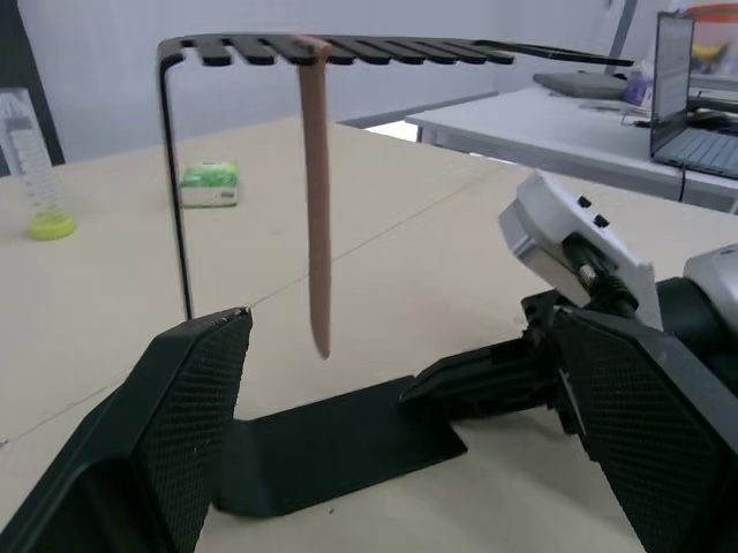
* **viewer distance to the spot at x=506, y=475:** 0.226 m
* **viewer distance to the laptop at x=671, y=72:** 0.856 m
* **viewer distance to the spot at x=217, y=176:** 0.491 m
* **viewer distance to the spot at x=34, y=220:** 0.422 m
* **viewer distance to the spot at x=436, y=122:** 0.997 m
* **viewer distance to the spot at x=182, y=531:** 0.066 m
